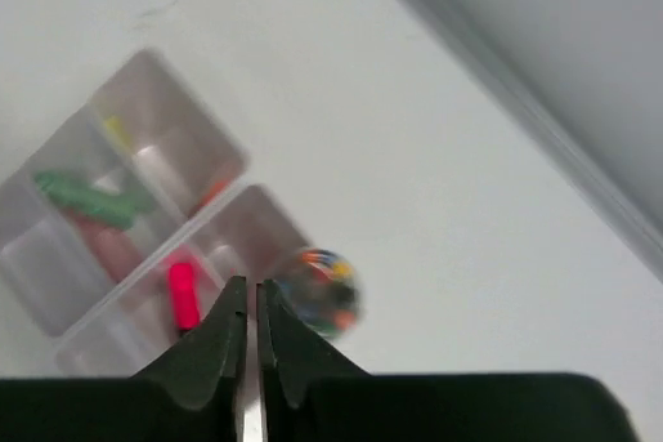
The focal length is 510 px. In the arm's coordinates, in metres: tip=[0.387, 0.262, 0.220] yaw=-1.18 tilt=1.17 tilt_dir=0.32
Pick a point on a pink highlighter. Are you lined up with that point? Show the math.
Pink highlighter: at (180, 273)
Where the gripper would land if lowered straight down: (200, 339)
Offset right in the picture ≈ -0.018 m
Offset up in the picture ≈ 0.033 m
Picture right, in the arm's axes = (cos(yaw), sin(yaw)) = (cos(-1.18), sin(-1.18)) = (0.381, -0.925)
Picture up, in the arm's axes = (-sin(yaw), cos(yaw)) = (0.925, 0.381)
Move = offset right × picture right + offset up × picture up = -0.018 × (0.381, -0.925) + 0.033 × (0.925, 0.381) = (0.024, 0.029) m
Goal = tip + move = (0.387, 0.262) + (0.024, 0.029) = (0.411, 0.291) m
Length of the move = √(0.024² + 0.029²) = 0.038 m
Lined up (within 0.02 m)? 0.038 ≥ 0.02, so no
